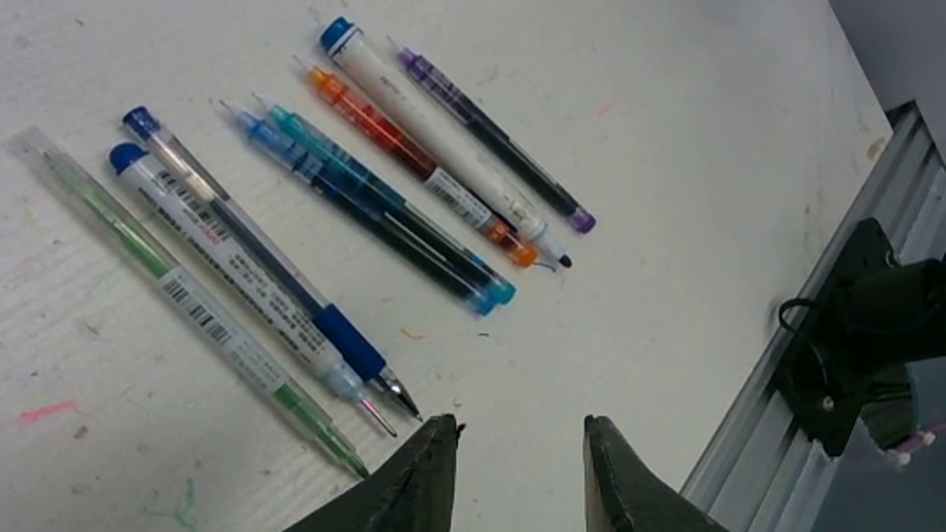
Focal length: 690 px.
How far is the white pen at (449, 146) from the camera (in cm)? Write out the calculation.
Actual size ~ 13.6 cm
Edges: (329, 26), (569, 265)
Size in pixels = sqrt((569 - 329)**2 + (265 - 26)**2) = 339 px
Distance = focal length * actual size / size in pixels = 690 * 13.6 / 339 = 27.7 cm
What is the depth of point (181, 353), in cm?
20.9
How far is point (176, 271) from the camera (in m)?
0.20
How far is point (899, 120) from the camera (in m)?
0.64
